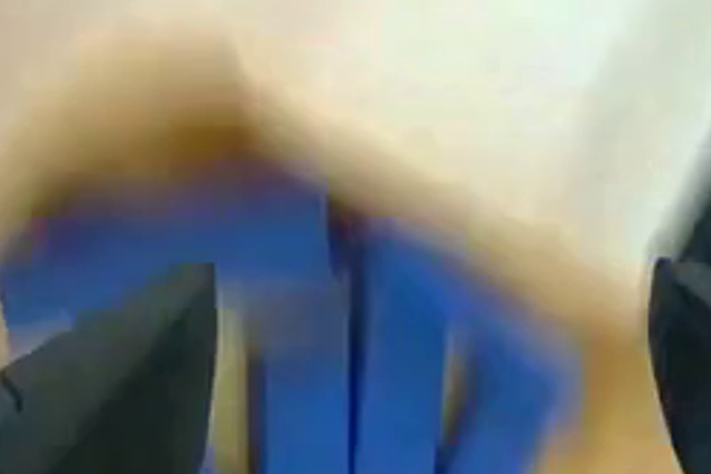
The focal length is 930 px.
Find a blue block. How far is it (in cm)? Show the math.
Location: (398, 312)
Edges: (355, 382), (444, 382)
Span in the image = 444 - 355 = 89 px
Real span ≈ 2.5 cm
Distance = focal length · real span / span in the image = 930 · 2.5 / 89 = 26.1 cm
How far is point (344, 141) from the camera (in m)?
0.257
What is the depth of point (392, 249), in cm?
24.5
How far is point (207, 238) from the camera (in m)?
0.221
